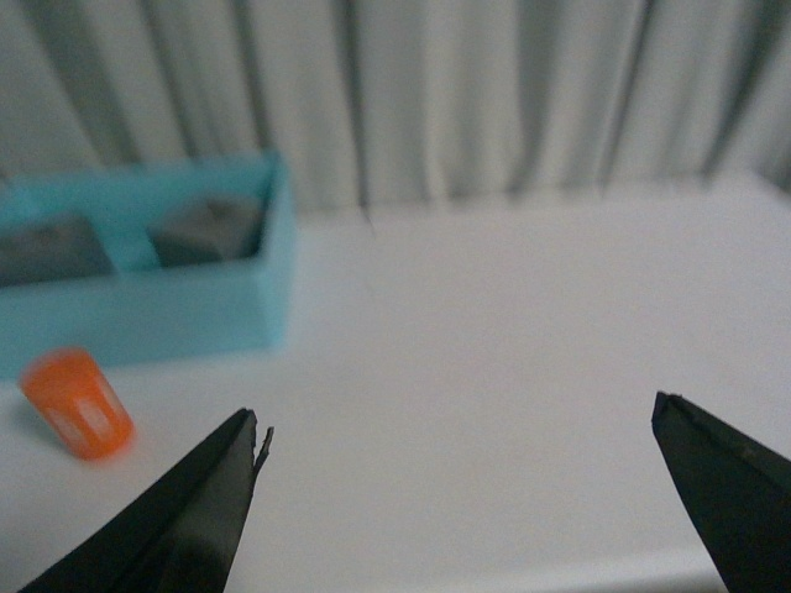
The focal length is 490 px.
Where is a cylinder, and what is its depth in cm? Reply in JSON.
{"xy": [78, 403], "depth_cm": 33.8}
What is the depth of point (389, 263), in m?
0.60
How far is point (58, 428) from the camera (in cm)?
34.4
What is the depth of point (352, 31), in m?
0.53
